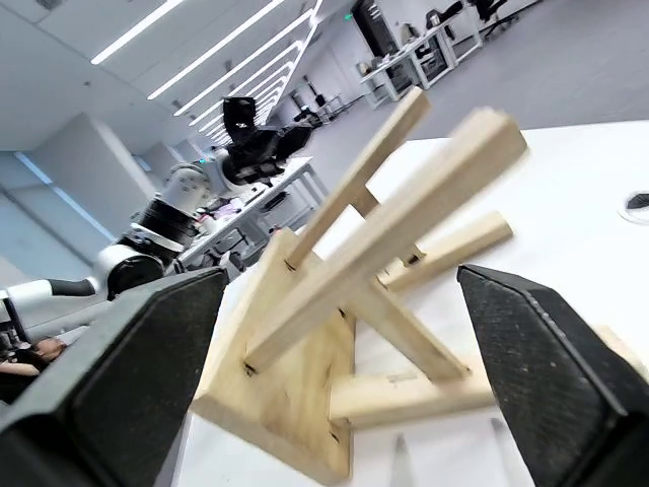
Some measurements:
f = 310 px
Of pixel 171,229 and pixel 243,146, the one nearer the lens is pixel 243,146.
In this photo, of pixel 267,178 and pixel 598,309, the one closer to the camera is pixel 598,309.
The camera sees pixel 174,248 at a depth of 44.6 centimetres.
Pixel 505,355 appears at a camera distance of 7.5 centimetres.
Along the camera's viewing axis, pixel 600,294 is 24.0 centimetres out.
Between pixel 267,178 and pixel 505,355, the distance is 38.6 centimetres.
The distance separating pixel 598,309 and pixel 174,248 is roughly 48.5 centimetres.
